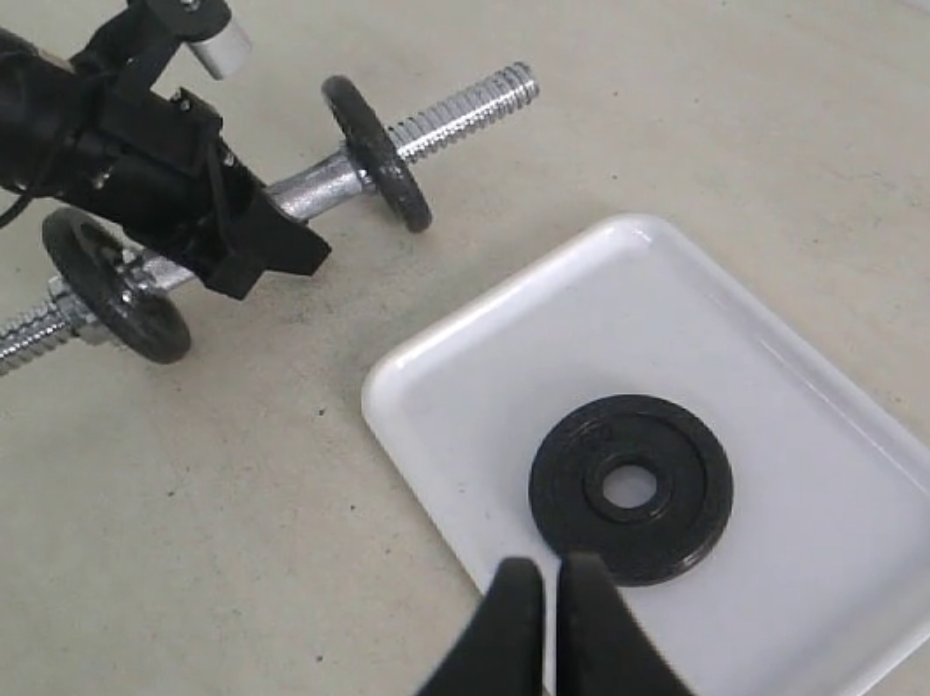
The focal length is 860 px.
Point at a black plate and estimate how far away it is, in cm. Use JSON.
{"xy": [569, 482], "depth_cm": 39.2}
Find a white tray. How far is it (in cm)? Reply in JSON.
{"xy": [827, 525], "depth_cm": 38.2}
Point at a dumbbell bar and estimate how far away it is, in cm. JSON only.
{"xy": [457, 107], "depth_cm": 44.8}
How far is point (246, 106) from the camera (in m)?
0.581
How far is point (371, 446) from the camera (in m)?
0.428
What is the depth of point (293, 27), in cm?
62.4
